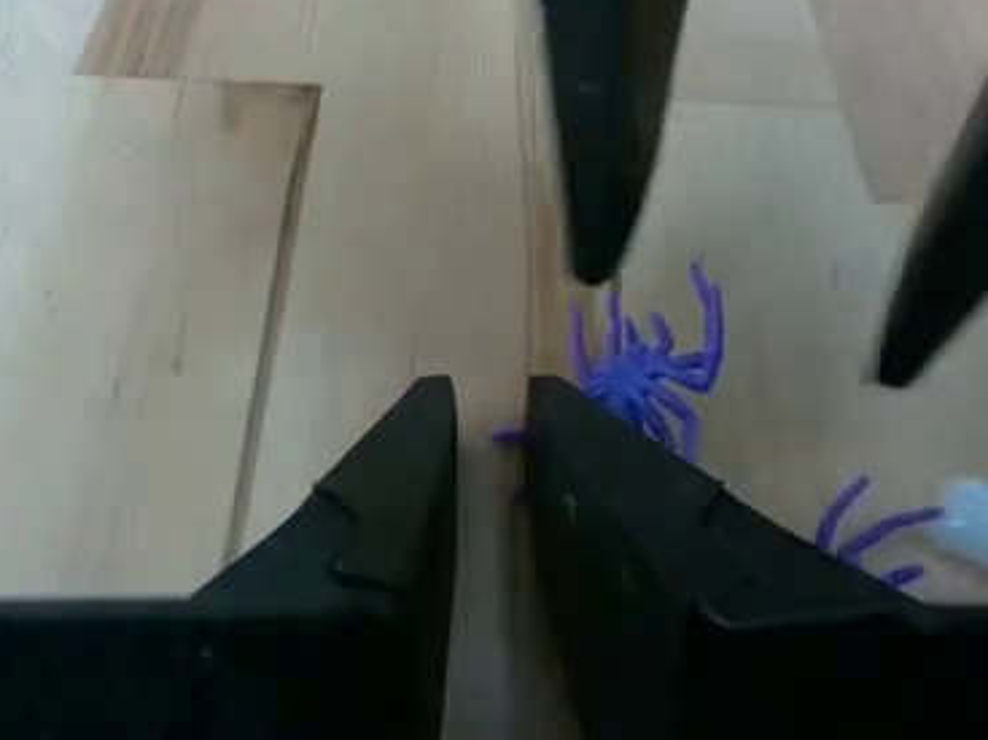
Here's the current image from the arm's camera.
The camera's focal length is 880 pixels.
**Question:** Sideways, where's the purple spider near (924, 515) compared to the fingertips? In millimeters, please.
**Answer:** right by 52 millimeters

